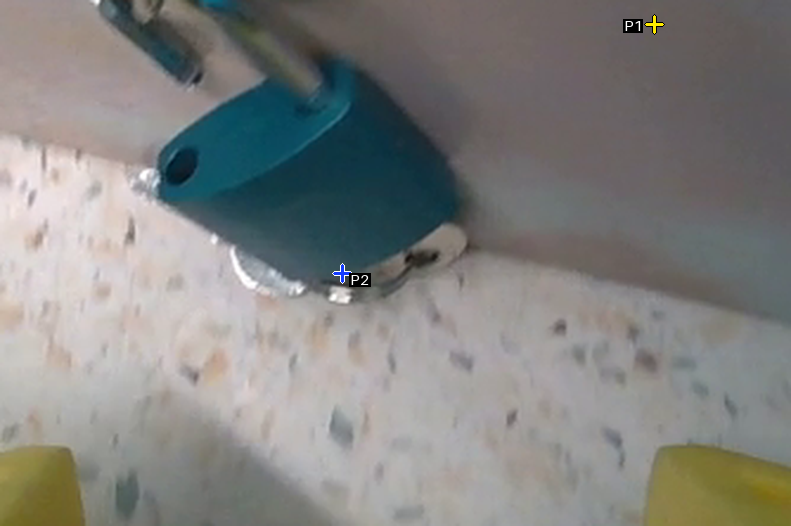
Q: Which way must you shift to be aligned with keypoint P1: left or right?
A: right
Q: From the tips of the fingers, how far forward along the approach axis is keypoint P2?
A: 24 millimeters
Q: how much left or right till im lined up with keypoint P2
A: left by 2 millimeters
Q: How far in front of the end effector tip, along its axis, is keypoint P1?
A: 6 millimeters
